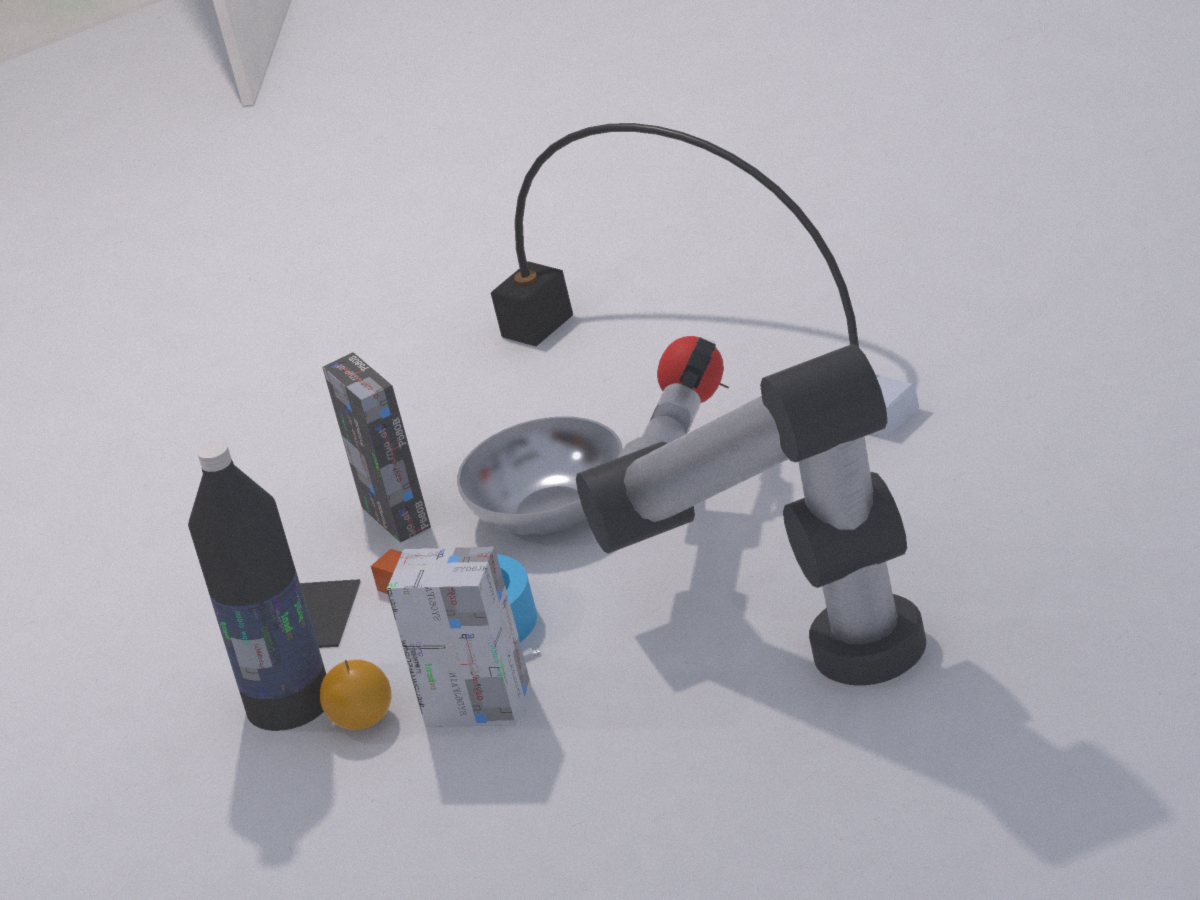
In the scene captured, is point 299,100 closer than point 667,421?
No

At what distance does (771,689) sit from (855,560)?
6.89 inches

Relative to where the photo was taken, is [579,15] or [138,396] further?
[579,15]

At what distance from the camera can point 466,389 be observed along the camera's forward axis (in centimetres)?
485.6

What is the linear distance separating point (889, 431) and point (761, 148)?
25.39 inches

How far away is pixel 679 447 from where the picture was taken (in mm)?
4275

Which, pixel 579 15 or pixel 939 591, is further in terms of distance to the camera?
pixel 579 15

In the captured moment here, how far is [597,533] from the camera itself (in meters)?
4.387

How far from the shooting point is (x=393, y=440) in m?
4.578

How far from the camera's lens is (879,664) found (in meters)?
4.259

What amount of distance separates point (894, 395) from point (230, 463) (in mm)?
746

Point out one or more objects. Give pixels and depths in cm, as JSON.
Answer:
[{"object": "box", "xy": [376, 446], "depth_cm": 457.1}, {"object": "bowl", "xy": [534, 473], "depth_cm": 467.3}]

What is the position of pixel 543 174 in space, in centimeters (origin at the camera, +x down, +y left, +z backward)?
(-32.2, 6.6, -520.8)

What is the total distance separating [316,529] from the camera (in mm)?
4689

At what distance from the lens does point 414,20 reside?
220.08 inches

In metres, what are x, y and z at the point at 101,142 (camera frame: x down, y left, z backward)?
(-0.379, 0.614, -5.491)

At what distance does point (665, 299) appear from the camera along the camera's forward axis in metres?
4.926

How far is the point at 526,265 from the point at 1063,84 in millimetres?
698
